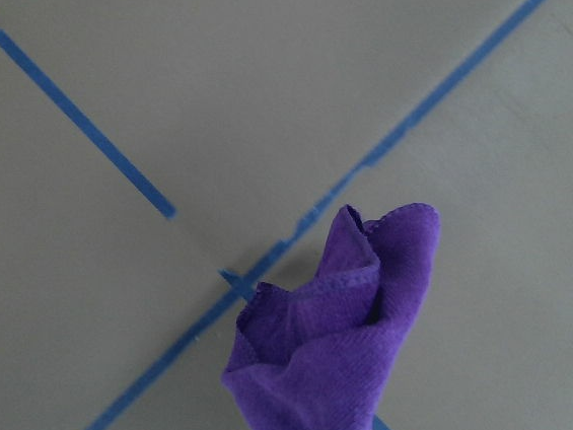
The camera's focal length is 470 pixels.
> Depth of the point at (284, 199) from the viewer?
0.354 metres
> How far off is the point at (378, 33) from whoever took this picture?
0.364 metres
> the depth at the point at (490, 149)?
0.360 metres
